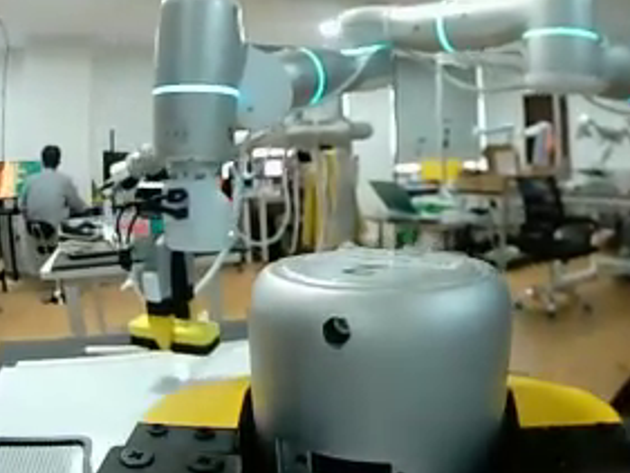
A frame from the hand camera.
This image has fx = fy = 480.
How far off is pixel (619, 267) from whoever took this picture?
1) 1.8 m
2) 3.2 m
=> 2
How far apart are pixel (198, 5) and pixel (182, 254) in real space, point to point?
1) 0.3 m
2) 0.1 m
3) 0.6 m
=> 1
Is pixel (110, 149) located more distant from the camera compared to pixel (182, 254)?
1) No
2) Yes
=> 2
Pixel (57, 77): more than 6.3 m from the lens or not?
1) No
2) Yes
=> 1
